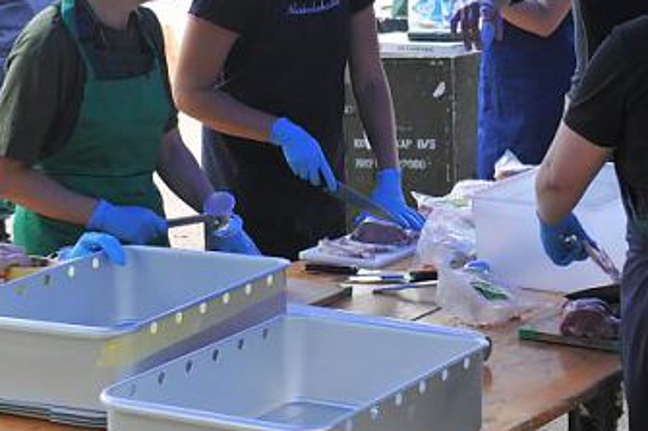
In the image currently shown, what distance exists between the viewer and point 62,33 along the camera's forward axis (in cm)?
343

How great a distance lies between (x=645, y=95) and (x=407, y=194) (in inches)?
168

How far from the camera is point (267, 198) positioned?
4039 mm

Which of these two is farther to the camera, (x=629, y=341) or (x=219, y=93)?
(x=219, y=93)

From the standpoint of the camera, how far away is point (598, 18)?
13.4ft

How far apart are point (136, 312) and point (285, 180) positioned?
0.95m

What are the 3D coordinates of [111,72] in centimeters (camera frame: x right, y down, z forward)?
(-45, -30, 349)

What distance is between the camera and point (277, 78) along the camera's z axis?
12.9ft

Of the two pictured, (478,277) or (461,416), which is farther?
(478,277)

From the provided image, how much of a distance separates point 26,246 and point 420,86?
3340mm

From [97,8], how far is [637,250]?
4.34 feet

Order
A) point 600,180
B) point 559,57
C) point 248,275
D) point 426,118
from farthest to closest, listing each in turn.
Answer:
point 426,118
point 559,57
point 600,180
point 248,275

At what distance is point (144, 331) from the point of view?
103 inches

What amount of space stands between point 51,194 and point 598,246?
113cm

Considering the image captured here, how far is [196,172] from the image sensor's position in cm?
384

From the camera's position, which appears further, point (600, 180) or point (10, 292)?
point (600, 180)

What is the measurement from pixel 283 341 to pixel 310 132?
50.6 inches

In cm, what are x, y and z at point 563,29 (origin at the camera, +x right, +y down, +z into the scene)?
(73, -56, 500)

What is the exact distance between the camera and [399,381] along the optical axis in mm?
2733

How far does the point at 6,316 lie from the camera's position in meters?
2.83

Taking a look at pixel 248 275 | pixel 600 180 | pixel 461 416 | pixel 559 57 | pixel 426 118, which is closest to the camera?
pixel 461 416

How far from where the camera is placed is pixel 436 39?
681 cm

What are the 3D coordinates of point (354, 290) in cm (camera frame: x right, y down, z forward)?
(7, 16, 356)
